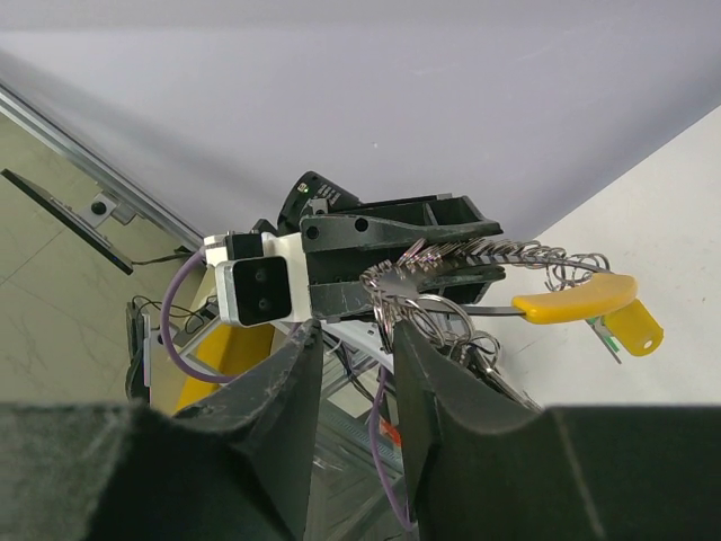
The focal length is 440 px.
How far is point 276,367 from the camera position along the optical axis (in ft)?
0.317

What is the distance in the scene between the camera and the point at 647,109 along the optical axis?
0.735 meters

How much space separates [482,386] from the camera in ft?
0.290

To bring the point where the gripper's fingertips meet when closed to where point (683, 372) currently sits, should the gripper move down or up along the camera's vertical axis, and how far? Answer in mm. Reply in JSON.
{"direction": "down", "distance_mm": 91}

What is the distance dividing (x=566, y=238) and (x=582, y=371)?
0.857ft

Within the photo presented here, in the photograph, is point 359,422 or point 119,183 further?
point 359,422

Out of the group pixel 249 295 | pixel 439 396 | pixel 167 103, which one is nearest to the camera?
pixel 439 396

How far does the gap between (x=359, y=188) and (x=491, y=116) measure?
25.3cm

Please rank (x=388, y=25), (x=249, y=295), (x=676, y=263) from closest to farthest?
1. (x=249, y=295)
2. (x=676, y=263)
3. (x=388, y=25)

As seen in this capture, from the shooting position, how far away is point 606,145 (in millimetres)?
766

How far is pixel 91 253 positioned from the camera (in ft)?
9.723

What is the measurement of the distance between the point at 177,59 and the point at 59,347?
2709 millimetres

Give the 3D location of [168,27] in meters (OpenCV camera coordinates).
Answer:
(-0.283, -0.359, 0.634)

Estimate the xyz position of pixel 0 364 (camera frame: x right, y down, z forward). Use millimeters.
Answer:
(-2052, 516, 2462)

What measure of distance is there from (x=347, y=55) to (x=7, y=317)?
9.438 feet

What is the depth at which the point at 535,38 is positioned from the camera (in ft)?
2.193

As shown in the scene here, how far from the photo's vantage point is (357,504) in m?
1.072

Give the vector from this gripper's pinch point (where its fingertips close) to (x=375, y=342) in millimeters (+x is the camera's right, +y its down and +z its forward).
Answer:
(19, 73, 432)

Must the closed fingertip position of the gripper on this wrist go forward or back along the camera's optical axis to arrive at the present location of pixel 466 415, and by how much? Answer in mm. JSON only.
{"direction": "back", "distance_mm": 79}

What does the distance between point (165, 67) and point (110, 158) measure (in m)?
0.186

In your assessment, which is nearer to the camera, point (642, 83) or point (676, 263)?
point (676, 263)

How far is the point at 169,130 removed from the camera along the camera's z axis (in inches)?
28.11

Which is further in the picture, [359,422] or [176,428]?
[359,422]

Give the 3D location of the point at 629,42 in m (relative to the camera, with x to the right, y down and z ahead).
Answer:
(0.417, -0.361, 0.677)

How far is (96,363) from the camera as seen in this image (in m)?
2.819

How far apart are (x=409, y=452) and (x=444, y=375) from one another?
0.064ft

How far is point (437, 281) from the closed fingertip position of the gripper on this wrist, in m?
0.064
